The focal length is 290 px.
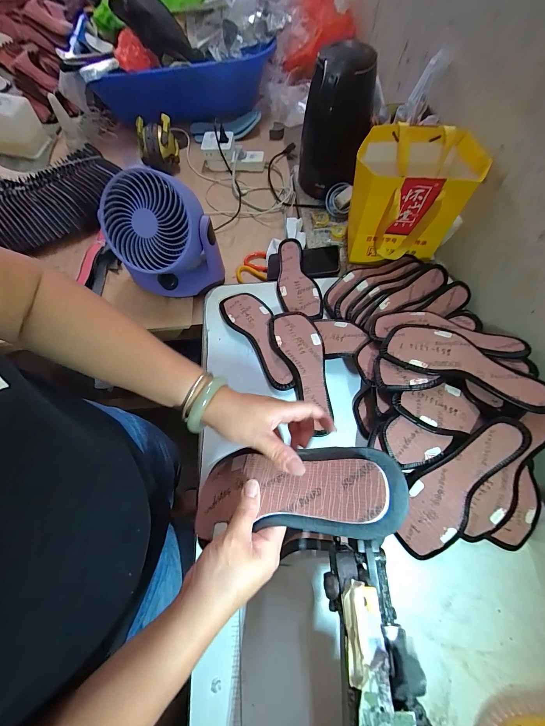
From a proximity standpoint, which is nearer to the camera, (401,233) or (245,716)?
(245,716)

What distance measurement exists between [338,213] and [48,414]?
69.4 cm

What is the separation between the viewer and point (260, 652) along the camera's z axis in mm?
376

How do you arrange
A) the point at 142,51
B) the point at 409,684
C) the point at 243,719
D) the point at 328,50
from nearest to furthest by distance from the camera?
the point at 409,684
the point at 243,719
the point at 328,50
the point at 142,51

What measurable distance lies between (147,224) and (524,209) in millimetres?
629

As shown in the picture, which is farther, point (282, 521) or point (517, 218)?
point (517, 218)

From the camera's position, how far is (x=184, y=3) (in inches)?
33.50

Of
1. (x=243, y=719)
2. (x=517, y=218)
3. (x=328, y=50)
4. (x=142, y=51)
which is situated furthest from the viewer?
(x=142, y=51)

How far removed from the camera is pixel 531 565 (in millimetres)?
398

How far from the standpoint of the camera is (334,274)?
0.613 m

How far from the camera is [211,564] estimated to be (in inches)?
9.70

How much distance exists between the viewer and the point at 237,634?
0.381 metres

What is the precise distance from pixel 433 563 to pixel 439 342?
312mm

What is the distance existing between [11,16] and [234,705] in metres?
2.109

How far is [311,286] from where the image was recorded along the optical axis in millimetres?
590

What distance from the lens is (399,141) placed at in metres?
0.558

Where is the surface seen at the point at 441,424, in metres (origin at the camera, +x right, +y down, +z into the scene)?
(0.240, 0.088, 0.414)

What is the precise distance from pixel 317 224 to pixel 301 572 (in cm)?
69.8

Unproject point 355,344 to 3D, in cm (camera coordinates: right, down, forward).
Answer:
(14.4, -3.3, 50.2)

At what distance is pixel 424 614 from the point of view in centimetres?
38.4

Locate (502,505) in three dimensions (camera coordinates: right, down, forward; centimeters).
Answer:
(31.2, 19.4, 39.4)

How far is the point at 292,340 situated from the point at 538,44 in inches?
22.46

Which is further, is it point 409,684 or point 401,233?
point 401,233
